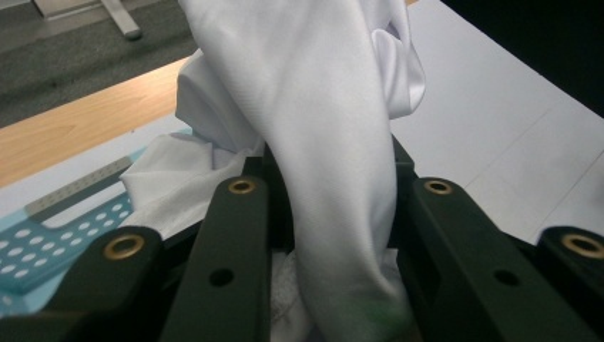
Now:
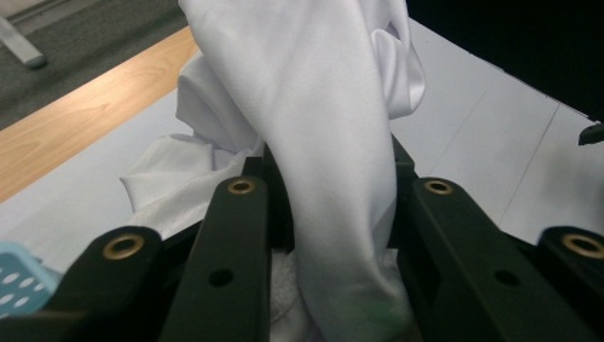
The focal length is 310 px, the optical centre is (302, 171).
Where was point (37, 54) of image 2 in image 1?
[136, 28]
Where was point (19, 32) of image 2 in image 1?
[124, 7]
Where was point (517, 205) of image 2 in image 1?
[566, 205]
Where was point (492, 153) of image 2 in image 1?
[548, 158]
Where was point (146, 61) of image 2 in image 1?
hidden
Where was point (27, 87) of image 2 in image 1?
[122, 54]
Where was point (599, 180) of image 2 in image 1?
out of view
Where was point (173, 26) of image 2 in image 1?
hidden
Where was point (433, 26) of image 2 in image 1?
[508, 47]
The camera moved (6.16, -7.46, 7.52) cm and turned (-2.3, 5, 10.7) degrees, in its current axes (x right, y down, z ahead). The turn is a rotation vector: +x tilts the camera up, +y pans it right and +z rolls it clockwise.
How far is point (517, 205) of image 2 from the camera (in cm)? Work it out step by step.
In image 1: (566, 205)
Lens distortion: small
Without the rotation = (566, 205) rotated by (2.3, -5, -10.7) degrees = (523, 147)
Shift in y = 147 − 205 = -58 px
Pixels from centre = 147 − 171 = -24 px
Depth = (focal length × move down − pixels from centre × move ahead) ÷ shift = (310 × (-7.46) − (-24) × 7.52) ÷ (-58) = (-2312.6 − (-180.48)) ÷ (-58) = -2132.12 ÷ (-58) = 36.8 cm
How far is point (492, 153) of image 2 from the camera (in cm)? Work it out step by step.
In image 1: (548, 158)
Lens distortion: small
Without the rotation = (548, 158) rotated by (2.3, -5, -10.7) degrees = (501, 106)
Shift in y = 106 − 153 = -47 px
Pixels from centre = 106 − 171 = -65 px
Depth = (focal length × move down − pixels from centre × move ahead) ÷ shift = (310 × (-7.46) − (-65) × 7.52) ÷ (-47) = (-2312.6 − (-488.8)) ÷ (-47) = -1823.8 ÷ (-47) = 38.8 cm
